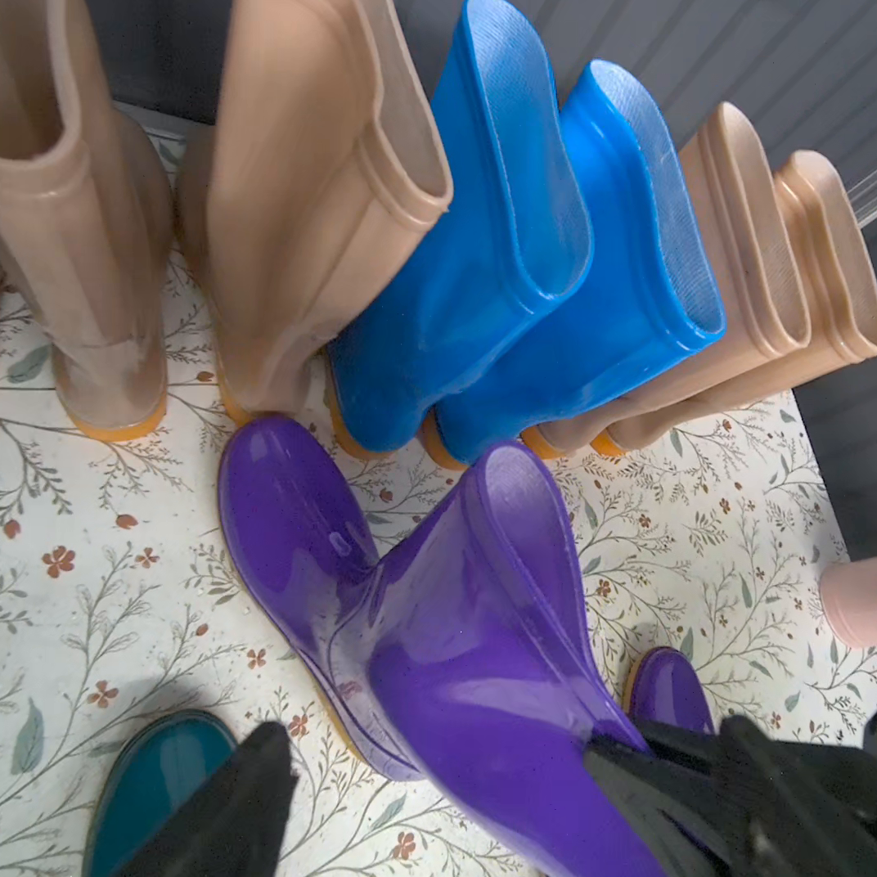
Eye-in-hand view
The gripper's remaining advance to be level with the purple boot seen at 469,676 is 7 cm.
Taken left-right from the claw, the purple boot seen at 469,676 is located 1 cm left.
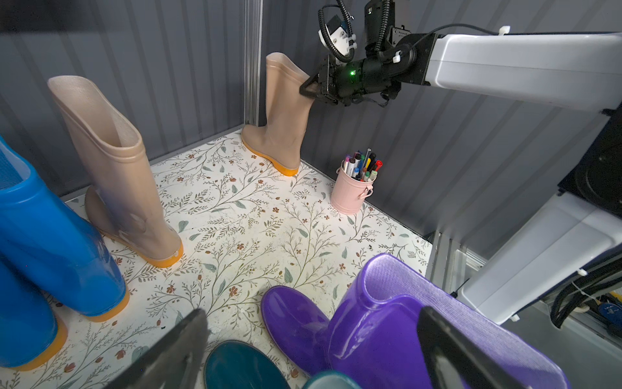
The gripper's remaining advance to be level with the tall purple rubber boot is 7 cm.
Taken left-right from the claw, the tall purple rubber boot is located 6 cm right.
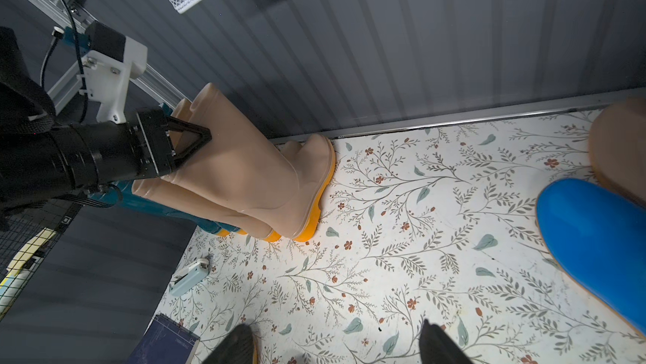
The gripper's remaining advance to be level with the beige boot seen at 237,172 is 27 cm.
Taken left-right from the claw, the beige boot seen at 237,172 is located 15 cm left.
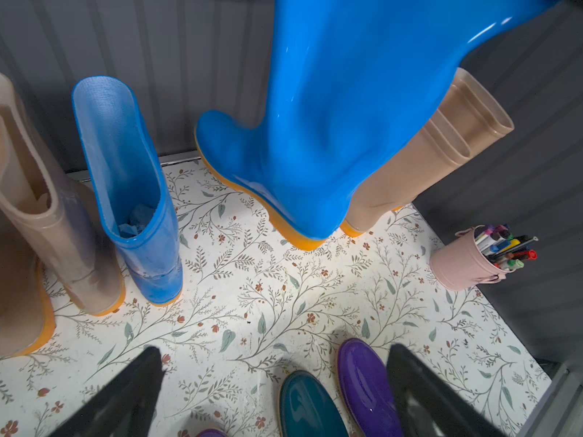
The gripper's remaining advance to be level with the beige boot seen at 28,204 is 9 cm.
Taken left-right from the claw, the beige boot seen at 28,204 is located 17 cm left.
